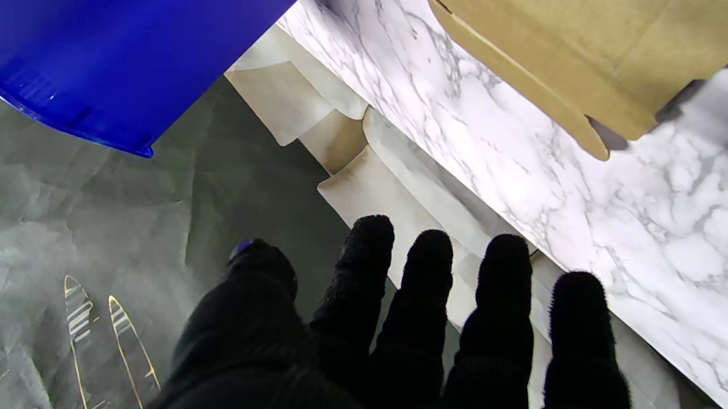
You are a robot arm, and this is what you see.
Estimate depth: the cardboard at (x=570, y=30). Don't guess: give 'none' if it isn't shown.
approximately 16.0 cm
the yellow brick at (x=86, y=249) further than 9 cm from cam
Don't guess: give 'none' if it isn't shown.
none
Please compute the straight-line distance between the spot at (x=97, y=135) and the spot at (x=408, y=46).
approximately 26.9 cm
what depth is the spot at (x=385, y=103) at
approximately 49.1 cm
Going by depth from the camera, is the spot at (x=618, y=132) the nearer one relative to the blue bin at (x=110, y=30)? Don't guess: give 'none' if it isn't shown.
yes
